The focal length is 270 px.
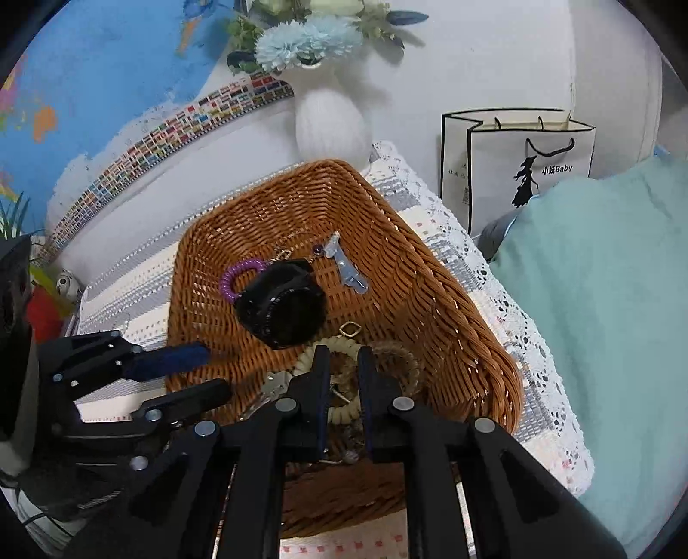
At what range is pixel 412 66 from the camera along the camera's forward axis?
0.953 feet

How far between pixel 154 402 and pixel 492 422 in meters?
0.145

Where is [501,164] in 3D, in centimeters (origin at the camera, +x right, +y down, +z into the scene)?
(24.9, -19.2, 32.8)

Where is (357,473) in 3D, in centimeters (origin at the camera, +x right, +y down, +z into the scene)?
(0.8, 10.0, 11.5)

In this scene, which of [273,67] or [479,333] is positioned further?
[273,67]

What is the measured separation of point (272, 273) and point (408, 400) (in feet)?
0.482

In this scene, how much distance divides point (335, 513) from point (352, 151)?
0.330m

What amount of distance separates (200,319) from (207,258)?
0.084 metres

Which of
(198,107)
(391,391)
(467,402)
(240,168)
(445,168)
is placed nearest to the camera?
(391,391)

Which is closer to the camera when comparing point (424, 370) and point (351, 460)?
point (351, 460)

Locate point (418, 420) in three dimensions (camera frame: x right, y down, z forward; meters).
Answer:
(0.023, 0.041, 0.071)

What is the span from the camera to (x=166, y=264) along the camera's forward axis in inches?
13.84

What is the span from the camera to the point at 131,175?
32.2 cm

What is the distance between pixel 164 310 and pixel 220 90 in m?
0.322

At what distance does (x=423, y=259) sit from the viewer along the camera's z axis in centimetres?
15.3

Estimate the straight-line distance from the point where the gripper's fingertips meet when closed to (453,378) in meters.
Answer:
0.061

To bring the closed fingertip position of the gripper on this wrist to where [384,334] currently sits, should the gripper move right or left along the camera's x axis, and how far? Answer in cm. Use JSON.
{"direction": "right", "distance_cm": 2.8}

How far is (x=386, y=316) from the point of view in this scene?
18.8 cm

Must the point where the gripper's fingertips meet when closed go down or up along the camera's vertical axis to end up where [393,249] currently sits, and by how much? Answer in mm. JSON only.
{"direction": "up", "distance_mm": 61}

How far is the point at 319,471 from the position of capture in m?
0.134

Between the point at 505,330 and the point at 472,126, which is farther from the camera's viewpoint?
the point at 472,126

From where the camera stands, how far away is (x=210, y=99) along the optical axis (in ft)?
0.920

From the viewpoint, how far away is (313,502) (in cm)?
9.5

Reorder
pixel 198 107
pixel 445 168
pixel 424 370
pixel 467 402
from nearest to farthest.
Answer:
pixel 467 402 → pixel 424 370 → pixel 198 107 → pixel 445 168

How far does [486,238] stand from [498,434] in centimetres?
40.4

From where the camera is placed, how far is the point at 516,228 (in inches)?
7.76

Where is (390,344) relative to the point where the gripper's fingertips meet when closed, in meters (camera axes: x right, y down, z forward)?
(0.030, 0.001, 0.039)
